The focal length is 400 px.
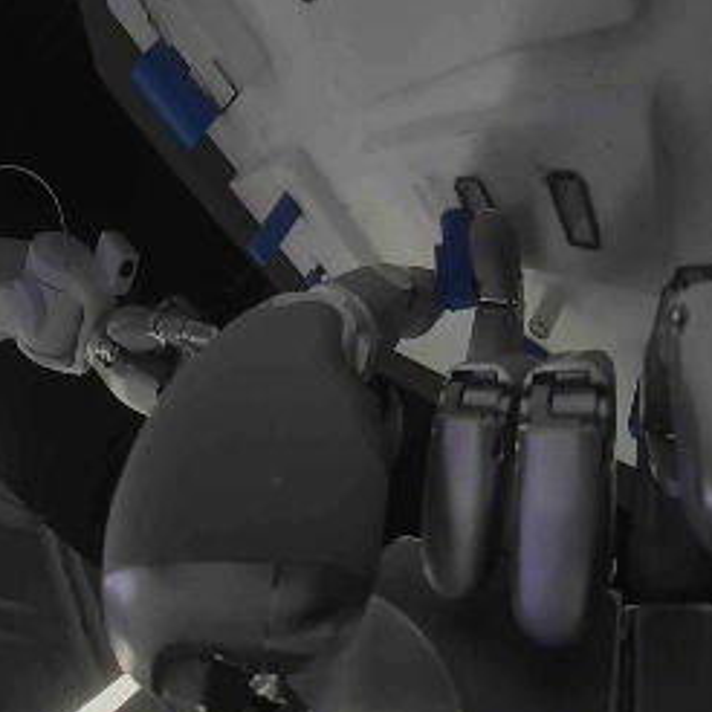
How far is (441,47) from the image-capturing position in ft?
0.288

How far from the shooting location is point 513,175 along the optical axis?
104 millimetres

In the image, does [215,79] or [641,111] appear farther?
[215,79]

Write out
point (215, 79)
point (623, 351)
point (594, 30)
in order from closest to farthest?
point (594, 30)
point (623, 351)
point (215, 79)

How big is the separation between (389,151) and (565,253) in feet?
0.232

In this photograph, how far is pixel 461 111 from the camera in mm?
111

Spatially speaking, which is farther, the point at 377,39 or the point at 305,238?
the point at 305,238

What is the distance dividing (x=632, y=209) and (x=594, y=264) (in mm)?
26

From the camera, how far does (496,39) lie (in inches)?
2.95

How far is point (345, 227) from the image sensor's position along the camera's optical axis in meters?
0.234

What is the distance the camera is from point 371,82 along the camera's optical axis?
117 millimetres

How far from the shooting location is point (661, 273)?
87 millimetres

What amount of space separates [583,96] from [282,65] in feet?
0.443

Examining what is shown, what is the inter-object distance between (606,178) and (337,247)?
187 millimetres

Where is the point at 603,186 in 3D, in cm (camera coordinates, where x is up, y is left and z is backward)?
(3.4, -6.2, -8.3)

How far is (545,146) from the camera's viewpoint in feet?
0.288

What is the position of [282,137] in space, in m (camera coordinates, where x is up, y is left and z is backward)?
(0.101, 0.045, -0.217)

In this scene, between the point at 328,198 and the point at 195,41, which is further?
the point at 328,198

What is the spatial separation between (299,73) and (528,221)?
0.112m

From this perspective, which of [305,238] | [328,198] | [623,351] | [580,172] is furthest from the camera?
[305,238]

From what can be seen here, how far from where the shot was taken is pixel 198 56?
0.168m

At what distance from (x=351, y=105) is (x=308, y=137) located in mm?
68

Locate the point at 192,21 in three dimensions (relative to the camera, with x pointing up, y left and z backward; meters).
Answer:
(0.115, 0.076, -0.144)
